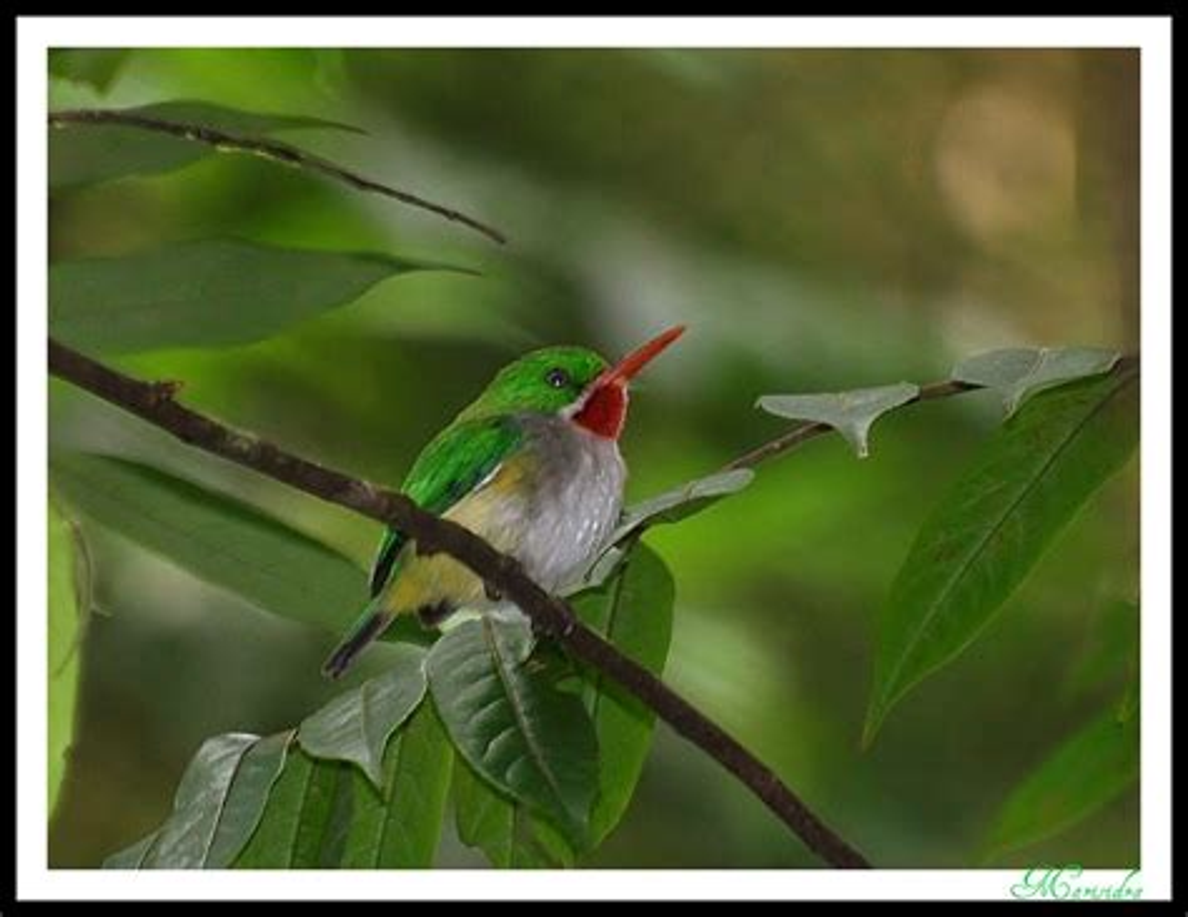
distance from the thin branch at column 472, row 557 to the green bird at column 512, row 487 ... 15.0 centimeters.
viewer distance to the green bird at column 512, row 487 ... 78.7 centimeters.
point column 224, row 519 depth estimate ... 67.1 centimeters.
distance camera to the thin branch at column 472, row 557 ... 63.7 centimeters.
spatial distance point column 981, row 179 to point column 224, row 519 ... 28.3 centimeters.
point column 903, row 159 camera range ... 88.5 centimeters.
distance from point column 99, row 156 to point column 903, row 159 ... 27.4 centimeters.
